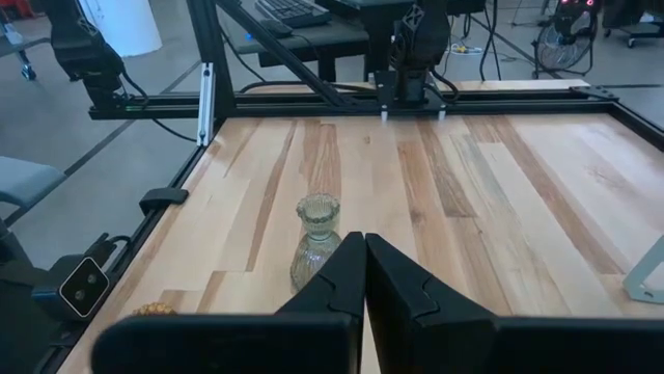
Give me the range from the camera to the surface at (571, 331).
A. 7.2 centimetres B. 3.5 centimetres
B
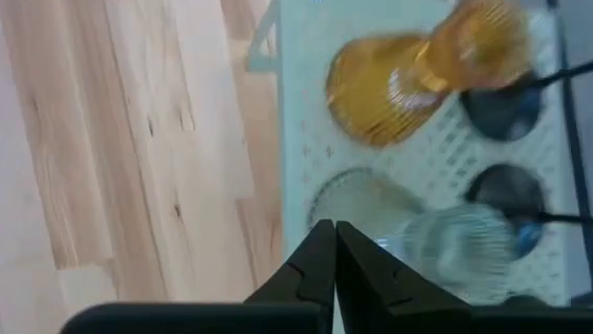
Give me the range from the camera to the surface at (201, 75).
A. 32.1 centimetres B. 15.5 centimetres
A
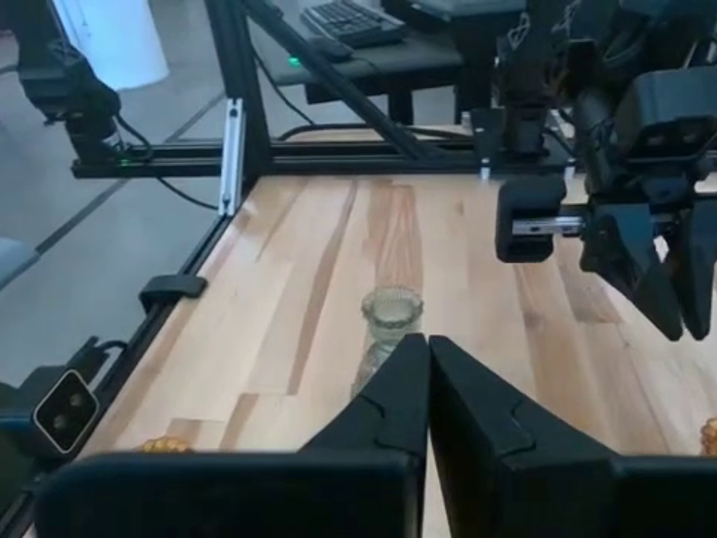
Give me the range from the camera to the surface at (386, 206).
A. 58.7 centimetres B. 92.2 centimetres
A
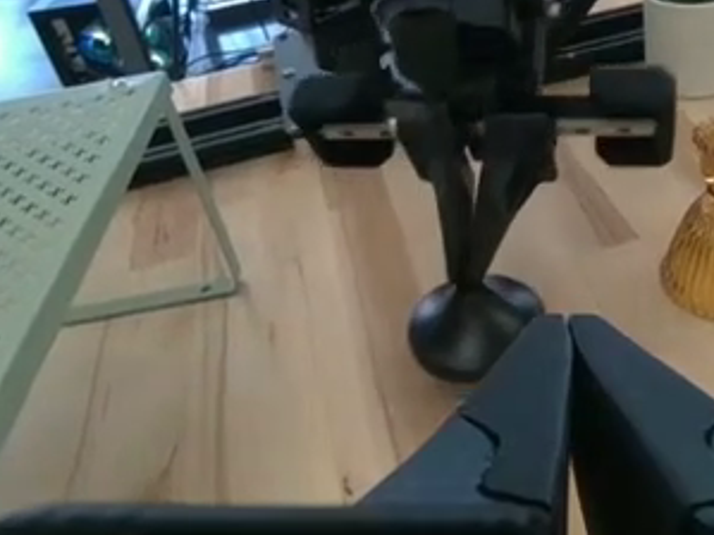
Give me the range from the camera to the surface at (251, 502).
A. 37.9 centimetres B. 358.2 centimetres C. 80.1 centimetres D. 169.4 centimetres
A
